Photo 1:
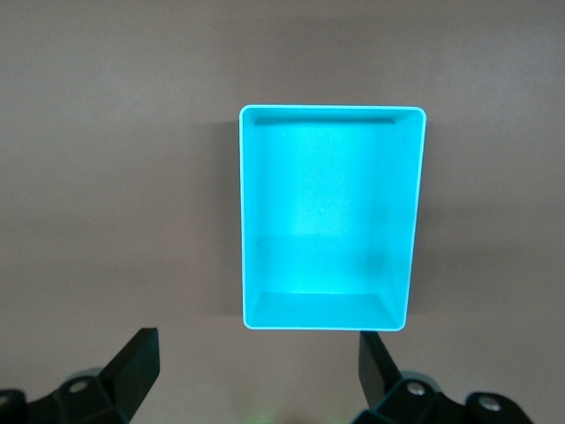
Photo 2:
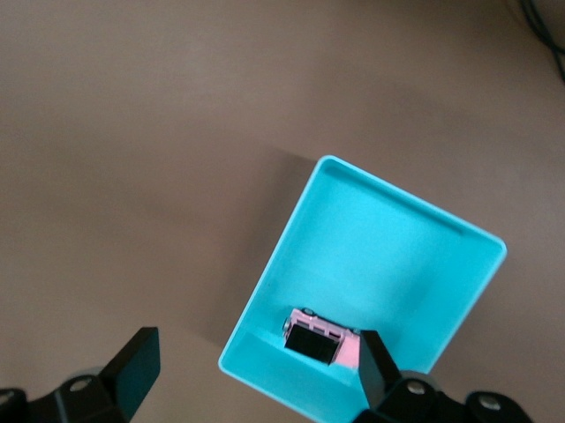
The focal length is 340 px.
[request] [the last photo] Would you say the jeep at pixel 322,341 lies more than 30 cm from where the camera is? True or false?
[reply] true
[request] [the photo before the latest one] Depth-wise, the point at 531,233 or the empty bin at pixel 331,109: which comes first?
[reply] empty bin at pixel 331,109
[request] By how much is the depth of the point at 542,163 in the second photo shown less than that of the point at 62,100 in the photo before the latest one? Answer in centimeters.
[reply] 8.0
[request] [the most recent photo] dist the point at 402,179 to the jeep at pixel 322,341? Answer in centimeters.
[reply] 25.1
